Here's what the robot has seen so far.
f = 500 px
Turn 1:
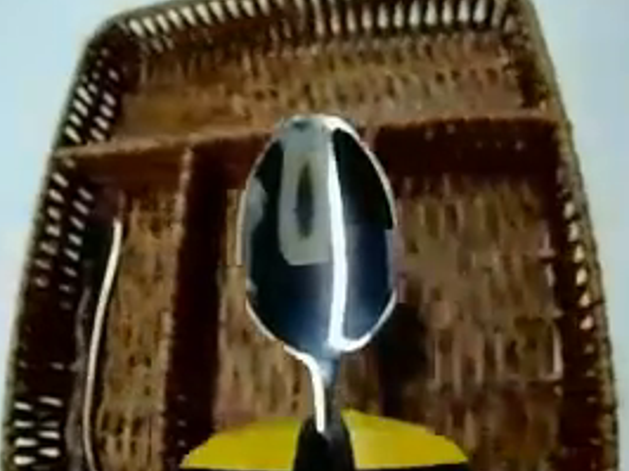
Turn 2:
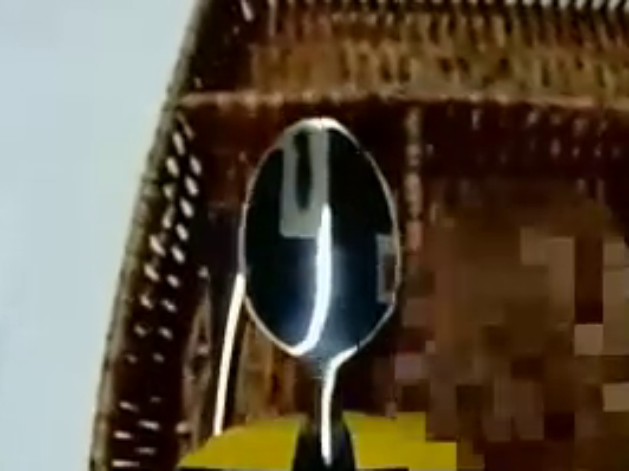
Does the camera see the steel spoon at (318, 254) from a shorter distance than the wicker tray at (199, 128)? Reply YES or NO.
YES
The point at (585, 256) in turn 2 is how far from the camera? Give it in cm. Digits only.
16.3
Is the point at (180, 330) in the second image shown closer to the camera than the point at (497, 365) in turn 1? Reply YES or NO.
YES
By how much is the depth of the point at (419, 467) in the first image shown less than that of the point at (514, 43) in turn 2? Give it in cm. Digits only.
11.8
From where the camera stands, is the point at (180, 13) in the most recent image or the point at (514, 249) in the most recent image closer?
point at (514, 249) in the most recent image
